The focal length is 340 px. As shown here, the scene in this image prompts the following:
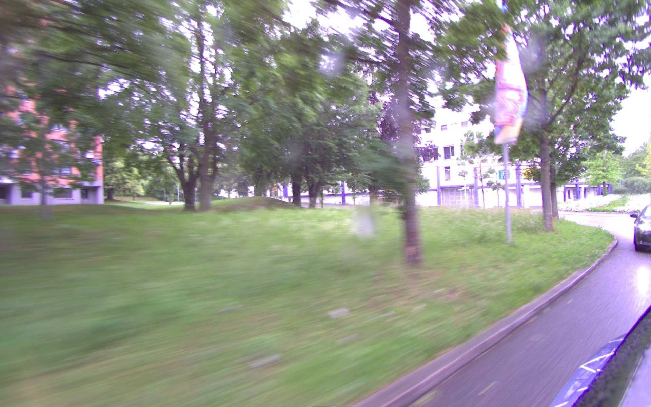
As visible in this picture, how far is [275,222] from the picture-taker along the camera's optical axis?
10.3 m

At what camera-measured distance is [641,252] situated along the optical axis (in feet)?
32.4

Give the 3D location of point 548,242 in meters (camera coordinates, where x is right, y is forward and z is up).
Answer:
(6.58, 9.74, -1.19)

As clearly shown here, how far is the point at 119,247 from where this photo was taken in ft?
23.2

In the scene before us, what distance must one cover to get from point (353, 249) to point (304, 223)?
14.8 ft

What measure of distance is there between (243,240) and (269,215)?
3.47 m

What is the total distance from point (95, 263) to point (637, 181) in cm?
4801

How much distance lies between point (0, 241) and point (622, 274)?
41.6ft

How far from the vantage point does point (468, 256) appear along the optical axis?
23.9 ft

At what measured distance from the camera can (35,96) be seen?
6.81 meters

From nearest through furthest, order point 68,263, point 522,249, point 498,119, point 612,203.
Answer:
point 68,263 → point 522,249 → point 498,119 → point 612,203

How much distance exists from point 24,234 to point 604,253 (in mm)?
13921

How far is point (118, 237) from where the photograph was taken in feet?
24.4

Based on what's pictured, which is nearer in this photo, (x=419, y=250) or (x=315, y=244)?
(x=419, y=250)

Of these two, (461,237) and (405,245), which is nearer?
(405,245)

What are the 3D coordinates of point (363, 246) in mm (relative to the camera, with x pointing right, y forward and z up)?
(977, 7681, -1017)

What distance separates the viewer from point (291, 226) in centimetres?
1053

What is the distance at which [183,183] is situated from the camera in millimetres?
25077

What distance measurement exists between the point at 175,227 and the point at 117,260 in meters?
2.18

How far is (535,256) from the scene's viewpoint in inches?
302

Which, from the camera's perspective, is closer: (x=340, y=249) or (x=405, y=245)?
(x=405, y=245)

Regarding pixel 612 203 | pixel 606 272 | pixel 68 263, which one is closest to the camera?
pixel 68 263

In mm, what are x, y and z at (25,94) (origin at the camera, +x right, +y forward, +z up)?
(-5791, 6605, 1977)
